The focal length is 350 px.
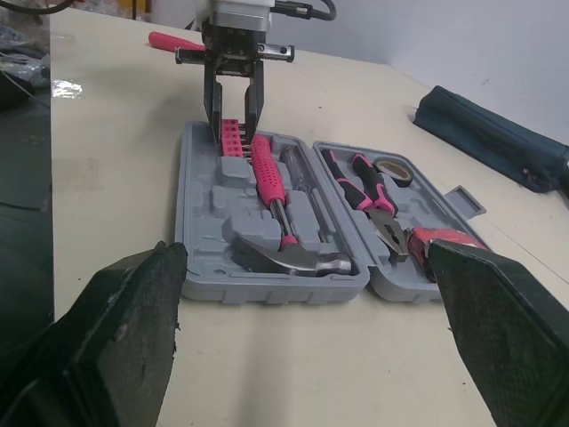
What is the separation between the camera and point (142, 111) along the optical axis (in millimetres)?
348

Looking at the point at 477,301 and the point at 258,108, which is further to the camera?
the point at 258,108

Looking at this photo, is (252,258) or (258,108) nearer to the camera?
(252,258)

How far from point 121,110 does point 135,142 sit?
66mm

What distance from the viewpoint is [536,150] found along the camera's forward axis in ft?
1.651

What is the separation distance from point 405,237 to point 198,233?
0.155 metres

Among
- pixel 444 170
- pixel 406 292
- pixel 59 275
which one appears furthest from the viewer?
pixel 444 170

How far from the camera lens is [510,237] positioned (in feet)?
1.150

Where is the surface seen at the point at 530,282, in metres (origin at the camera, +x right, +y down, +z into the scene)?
(0.048, 0.013, 0.067)

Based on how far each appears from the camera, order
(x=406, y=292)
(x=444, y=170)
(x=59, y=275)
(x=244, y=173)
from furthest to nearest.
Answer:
(x=444, y=170) > (x=244, y=173) > (x=406, y=292) > (x=59, y=275)

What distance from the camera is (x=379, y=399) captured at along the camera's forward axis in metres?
0.168

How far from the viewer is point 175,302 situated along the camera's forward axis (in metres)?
0.092

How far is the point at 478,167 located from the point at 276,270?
43.9 cm

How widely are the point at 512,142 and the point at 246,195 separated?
1.511 ft

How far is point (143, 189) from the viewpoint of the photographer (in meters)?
0.252

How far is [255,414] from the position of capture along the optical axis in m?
0.149

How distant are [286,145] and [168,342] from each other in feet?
0.906

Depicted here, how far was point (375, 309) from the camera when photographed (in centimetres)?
21.5

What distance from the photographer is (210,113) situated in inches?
11.84

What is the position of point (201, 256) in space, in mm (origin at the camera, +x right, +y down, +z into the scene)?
(-48, 24, 203)

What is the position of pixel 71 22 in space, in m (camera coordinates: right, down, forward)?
(-0.326, -0.298, 0.528)

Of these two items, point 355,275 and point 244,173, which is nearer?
point 355,275
